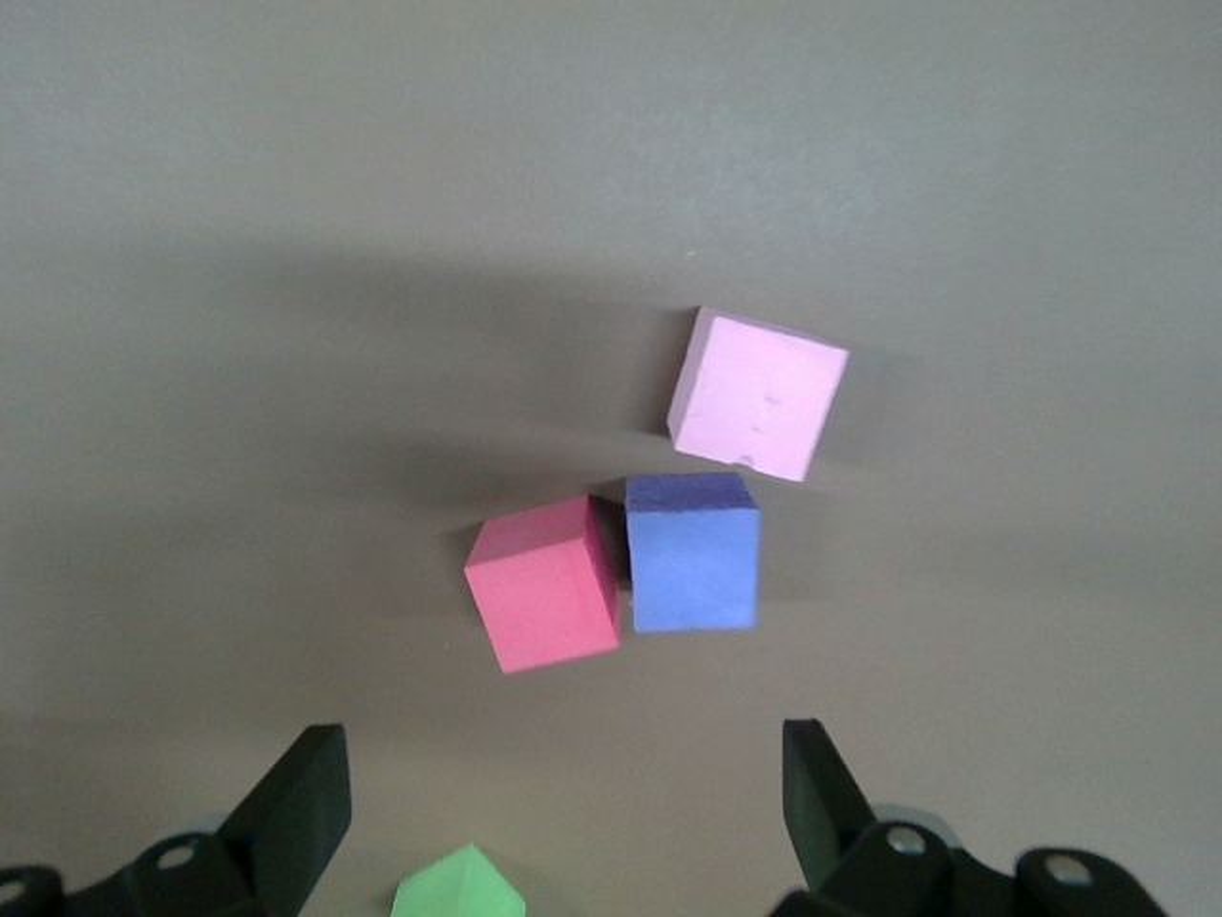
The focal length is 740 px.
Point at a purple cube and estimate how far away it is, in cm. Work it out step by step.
Position in the image: (760, 398)
Edge pixels: (734, 463), (776, 326)
Span in the image = sqrt((776 - 734)^2 + (463 - 326)^2) = 143 px
Actual span ≈ 6.3 cm
Depth = focal length * actual span / span in the image = 740 * 6.3 / 143 = 32.6 cm
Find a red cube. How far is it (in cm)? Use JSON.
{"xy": [543, 583], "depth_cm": 35.1}
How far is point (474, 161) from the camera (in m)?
0.349
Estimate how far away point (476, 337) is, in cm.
37.4
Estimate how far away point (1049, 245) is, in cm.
35.7
